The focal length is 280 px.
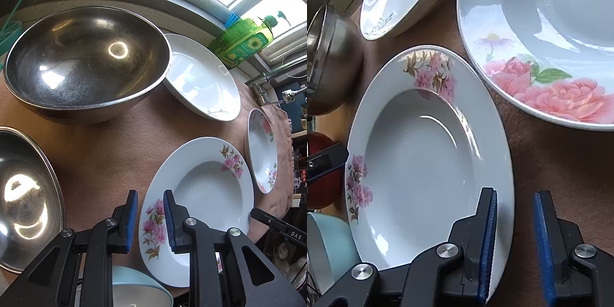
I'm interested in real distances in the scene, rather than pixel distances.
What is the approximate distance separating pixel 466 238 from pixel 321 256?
290 millimetres

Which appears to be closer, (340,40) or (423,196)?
(423,196)

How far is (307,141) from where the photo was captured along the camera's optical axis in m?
0.30

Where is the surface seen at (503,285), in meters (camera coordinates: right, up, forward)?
(0.024, -0.083, 0.159)

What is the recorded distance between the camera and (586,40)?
0.12 meters

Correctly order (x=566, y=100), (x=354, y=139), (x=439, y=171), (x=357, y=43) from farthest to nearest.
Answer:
(x=357, y=43), (x=354, y=139), (x=439, y=171), (x=566, y=100)

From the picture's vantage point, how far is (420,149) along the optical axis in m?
0.21

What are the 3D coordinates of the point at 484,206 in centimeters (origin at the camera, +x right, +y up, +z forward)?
(0.9, -2.1, 10.8)

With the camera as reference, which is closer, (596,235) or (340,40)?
(596,235)

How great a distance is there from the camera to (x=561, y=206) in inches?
5.30

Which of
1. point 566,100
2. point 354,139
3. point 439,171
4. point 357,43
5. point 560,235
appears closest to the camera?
point 560,235

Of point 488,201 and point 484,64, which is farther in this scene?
point 484,64

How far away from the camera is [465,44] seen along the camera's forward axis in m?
0.14

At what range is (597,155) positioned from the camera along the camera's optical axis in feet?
0.40

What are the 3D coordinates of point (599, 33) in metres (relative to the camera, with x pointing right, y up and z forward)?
(0.068, 0.060, 0.117)

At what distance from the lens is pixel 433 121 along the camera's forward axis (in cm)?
19.6

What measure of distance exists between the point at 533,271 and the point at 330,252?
18.6cm

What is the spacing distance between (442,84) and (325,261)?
270 mm

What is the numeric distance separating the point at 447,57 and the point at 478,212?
10.0cm

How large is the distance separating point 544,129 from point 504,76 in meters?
0.04

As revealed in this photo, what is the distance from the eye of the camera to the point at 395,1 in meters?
0.28

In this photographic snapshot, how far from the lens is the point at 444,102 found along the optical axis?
17.3 cm

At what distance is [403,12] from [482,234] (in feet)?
0.82
